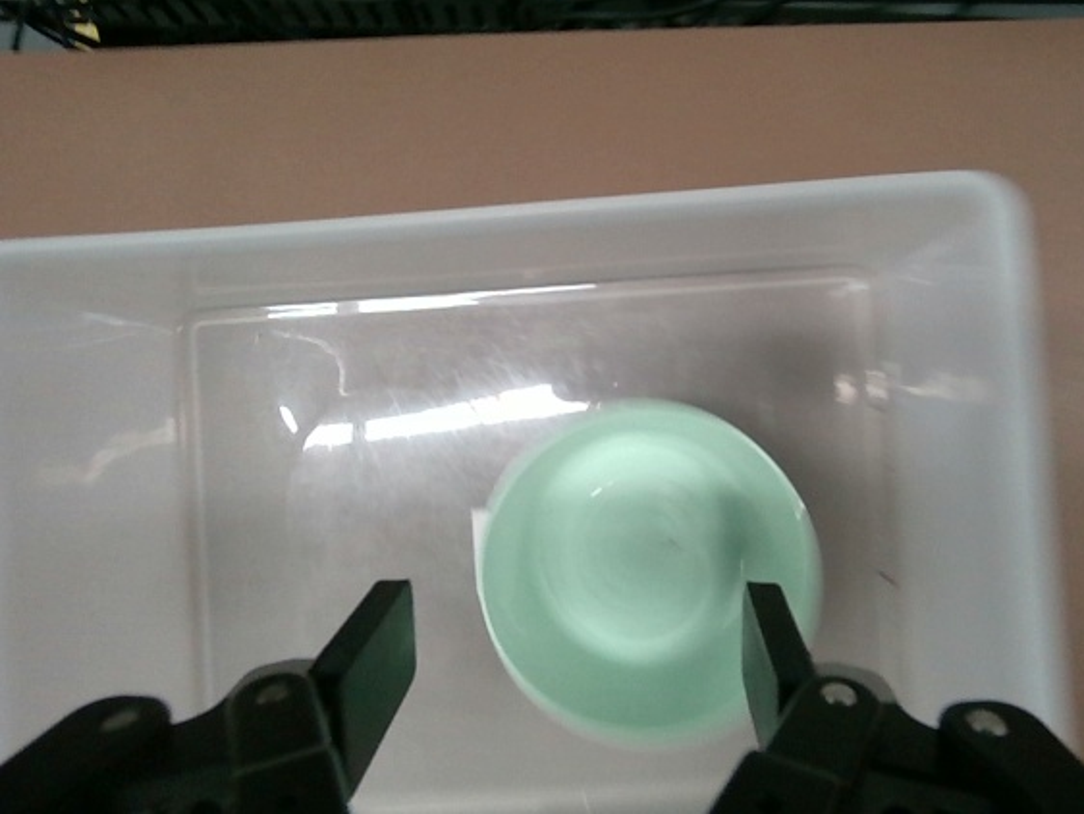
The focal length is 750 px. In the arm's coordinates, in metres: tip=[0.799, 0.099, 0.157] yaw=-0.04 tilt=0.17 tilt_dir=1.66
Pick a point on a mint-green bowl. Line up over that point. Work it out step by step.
Mint-green bowl: at (631, 525)
Spot straight below the gripper: (608, 536)
Offset right in the picture ~ 0.010 m
Offset up in the picture ~ 0.004 m
Picture right, in the arm's axes = (cos(yaw), sin(yaw)) = (cos(-0.04), sin(-0.04)) = (0.999, -0.040)
Picture up, in the arm's axes = (-sin(yaw), cos(yaw)) = (0.040, 0.999)
Move = offset right * picture right + offset up * picture up = 0.010 * (0.999, -0.040) + 0.004 * (0.040, 0.999) = (0.010, 0.004) m
Target = tip + move = (0.799, 0.099) + (0.010, 0.004) = (0.809, 0.103) m
Length of the move = sqrt(0.010**2 + 0.004**2) = 0.011 m
Lined up before moving (within 0.02 m)? 0.011 < 0.02, so yes
